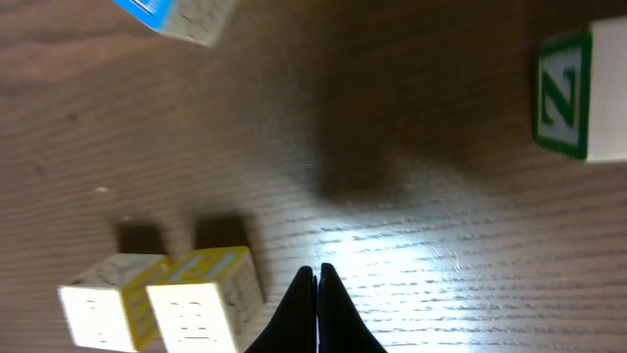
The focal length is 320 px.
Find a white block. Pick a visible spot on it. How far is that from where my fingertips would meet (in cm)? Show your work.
Where the fingertips would meet: pixel (309, 292), depth ≈ 9.5 cm
White block: pixel (206, 299), depth ≈ 11.3 cm
Ahead = object depth - fingertip depth = 11.3 - 9.5 = 1.8 cm
Right of the fingertips ≈ -3.7 cm
Down from the fingertips ≈ 1.0 cm
Total distance = sqrt(ahead^2 + right^2 + down^2) = sqrt(1.8^2 + (-3.7)^2 + 1.0^2) = 4.2 cm
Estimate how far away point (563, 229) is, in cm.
10.4
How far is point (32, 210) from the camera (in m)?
0.165
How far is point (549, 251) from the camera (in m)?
0.106
